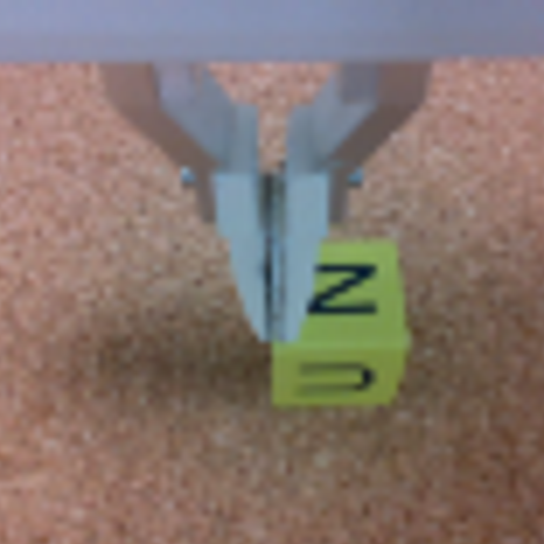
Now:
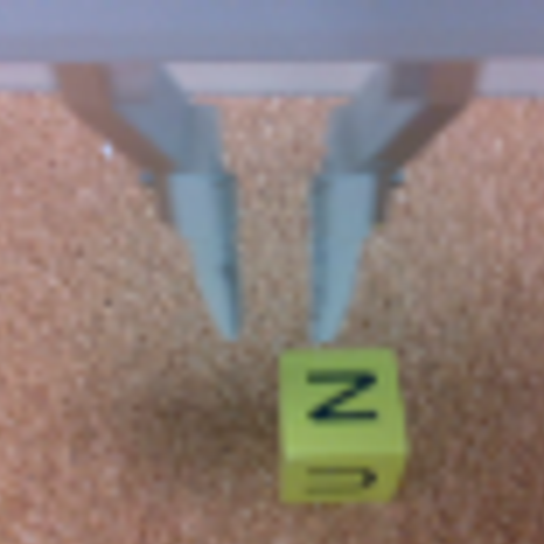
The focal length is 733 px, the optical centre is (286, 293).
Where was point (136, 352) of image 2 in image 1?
[163, 260]
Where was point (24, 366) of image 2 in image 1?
[46, 274]
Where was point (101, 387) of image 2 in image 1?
[126, 295]
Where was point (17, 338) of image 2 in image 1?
[38, 246]
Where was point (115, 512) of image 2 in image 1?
[142, 421]
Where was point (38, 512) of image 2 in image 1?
[61, 420]
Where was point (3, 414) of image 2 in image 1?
[24, 323]
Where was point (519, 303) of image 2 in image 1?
out of view
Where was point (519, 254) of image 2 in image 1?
out of view
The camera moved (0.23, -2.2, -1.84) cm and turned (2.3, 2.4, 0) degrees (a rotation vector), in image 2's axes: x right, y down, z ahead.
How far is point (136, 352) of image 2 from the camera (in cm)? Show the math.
Match in image 1: (163, 260)
Lens distortion: small
Corrected for the turn = (163, 260) rotated by (-2.3, -2.4, 0) degrees = (131, 289)
Parallax in y = 289 - 352 = -63 px
Pixels from centre = 289 - 293 = -4 px
Depth = (focal length * move down - pixels from centre * move ahead) / parallax = (733 * (-2.2) - (-4) * (-1.84)) / (-63) = (-1612.6 - 7.36) / (-63) = -1619.96 / (-63) = 25.7 cm
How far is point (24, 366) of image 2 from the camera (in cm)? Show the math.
Match in image 1: (46, 274)
Lens distortion: small
Corrected for the turn = (46, 274) rotated by (-2.3, -2.4, 0) degrees = (12, 303)
Parallax in y = 303 - 366 = -63 px
Pixels from centre = 303 - 293 = 10 px
Depth = (focal length * move down - pixels from centre * move ahead) / parallax = (733 * (-2.2) - 10 * (-1.84)) / (-63) = (-1612.6 - (-18.4)) / (-63) = -1594.2 / (-63) = 25.3 cm
